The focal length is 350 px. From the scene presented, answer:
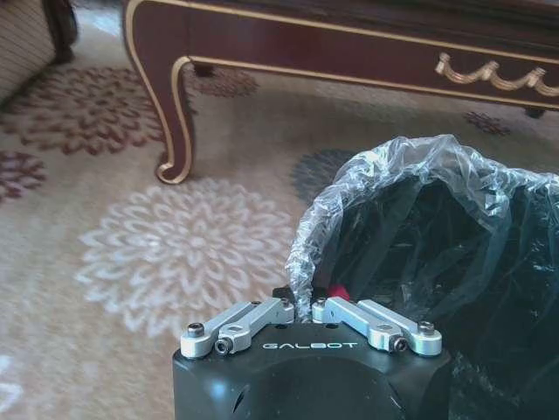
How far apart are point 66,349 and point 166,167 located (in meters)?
0.45

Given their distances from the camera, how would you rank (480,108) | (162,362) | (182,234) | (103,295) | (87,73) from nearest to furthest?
(162,362)
(103,295)
(182,234)
(87,73)
(480,108)

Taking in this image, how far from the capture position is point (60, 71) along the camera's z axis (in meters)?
1.22

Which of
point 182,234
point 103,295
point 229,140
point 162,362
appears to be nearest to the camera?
point 162,362

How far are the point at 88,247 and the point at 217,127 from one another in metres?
0.57

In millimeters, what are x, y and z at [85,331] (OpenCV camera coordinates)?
(-324, 192, 566)

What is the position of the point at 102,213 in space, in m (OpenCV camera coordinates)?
(-0.398, -0.005, 0.765)

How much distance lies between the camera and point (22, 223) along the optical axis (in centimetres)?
70.8

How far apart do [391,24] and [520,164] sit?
0.91m

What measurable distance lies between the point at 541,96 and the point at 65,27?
1474 mm

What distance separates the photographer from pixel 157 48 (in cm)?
65.2

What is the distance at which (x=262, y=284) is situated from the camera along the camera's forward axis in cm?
69.0

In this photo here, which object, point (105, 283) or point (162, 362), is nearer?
point (162, 362)

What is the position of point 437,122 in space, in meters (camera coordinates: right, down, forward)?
(0.642, -0.378, 1.401)

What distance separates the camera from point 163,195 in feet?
2.75

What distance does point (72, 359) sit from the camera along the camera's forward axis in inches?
20.92

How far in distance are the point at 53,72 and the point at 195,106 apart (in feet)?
1.72

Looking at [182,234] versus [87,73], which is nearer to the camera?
[182,234]

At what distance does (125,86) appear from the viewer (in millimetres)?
1217

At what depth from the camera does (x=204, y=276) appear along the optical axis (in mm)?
683

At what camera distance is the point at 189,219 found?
79.3cm

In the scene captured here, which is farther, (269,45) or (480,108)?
(480,108)

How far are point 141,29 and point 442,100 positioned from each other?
4.651 feet
